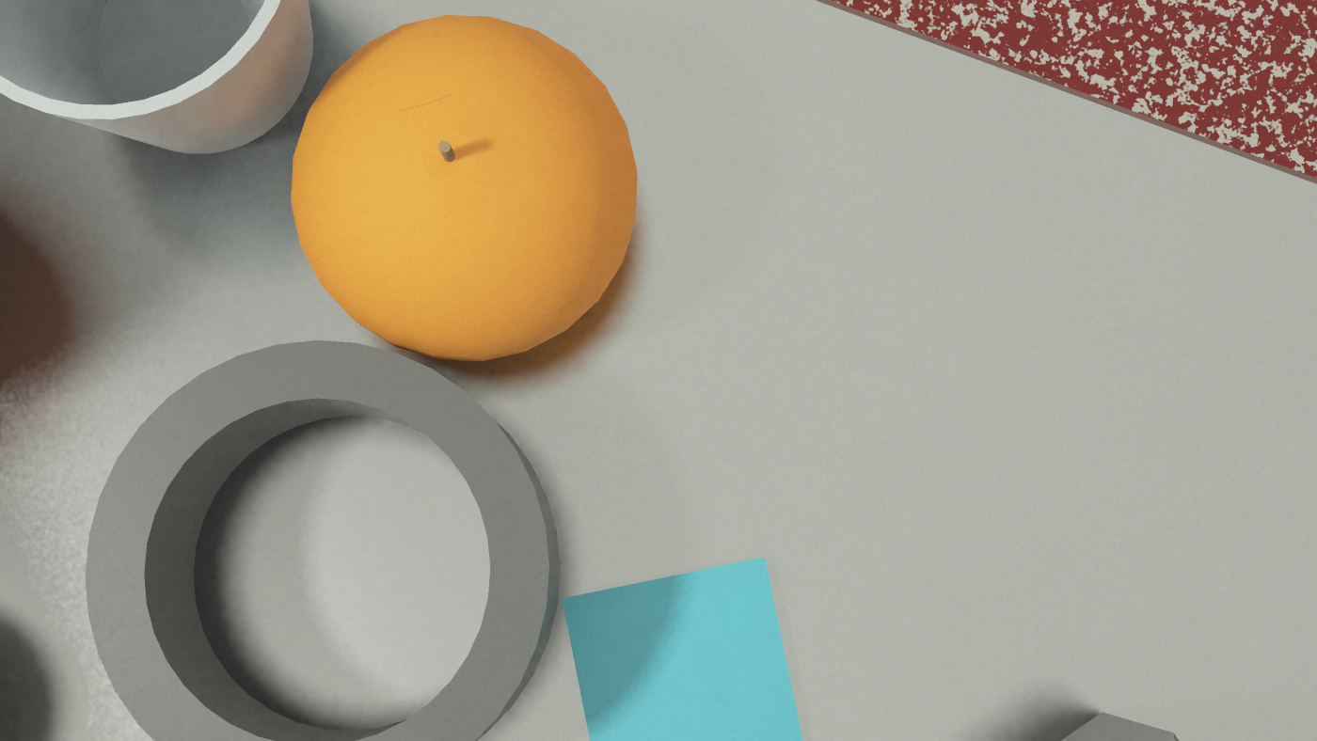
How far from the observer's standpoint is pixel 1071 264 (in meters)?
0.513

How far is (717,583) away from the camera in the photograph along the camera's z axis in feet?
1.646

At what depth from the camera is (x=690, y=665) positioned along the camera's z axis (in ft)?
1.640

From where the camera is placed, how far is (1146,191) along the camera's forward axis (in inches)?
20.27

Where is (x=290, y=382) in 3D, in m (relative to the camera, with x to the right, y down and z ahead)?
(-0.082, 0.003, 0.462)

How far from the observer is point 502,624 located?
45.7cm

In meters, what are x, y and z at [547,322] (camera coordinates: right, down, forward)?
(-0.025, -0.011, 0.464)

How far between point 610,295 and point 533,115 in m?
0.076

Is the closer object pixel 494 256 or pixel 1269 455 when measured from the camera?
pixel 494 256

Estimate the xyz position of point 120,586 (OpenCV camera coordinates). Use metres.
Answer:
(-0.118, 0.047, 0.458)

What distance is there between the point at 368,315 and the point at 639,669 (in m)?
0.109

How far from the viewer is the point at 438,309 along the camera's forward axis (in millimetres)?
452

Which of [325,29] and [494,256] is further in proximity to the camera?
[325,29]

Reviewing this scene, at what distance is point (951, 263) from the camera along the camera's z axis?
513mm

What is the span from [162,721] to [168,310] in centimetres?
10.9

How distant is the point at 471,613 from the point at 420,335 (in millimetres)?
80

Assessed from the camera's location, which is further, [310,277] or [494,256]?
[310,277]

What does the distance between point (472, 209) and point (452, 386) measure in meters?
0.043

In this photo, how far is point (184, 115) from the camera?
0.443 m

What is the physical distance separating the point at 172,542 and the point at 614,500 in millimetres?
105

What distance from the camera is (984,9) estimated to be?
131.4 centimetres
